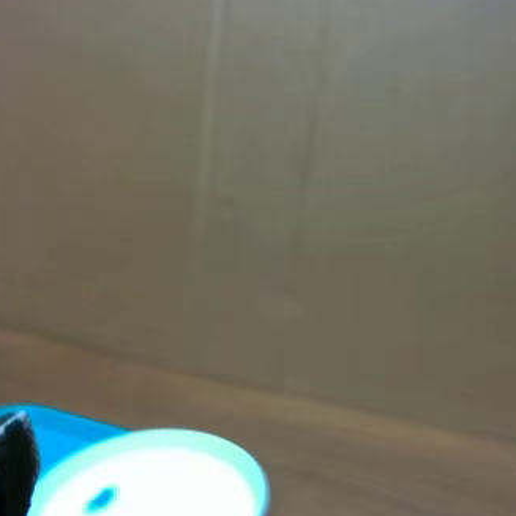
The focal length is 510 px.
**Question:** Tell me the sideways distance I'd have to cover to line up with the blue plate at (150, 483). Round it. Don't use digits.
**Answer:** Eleven centimetres to the left

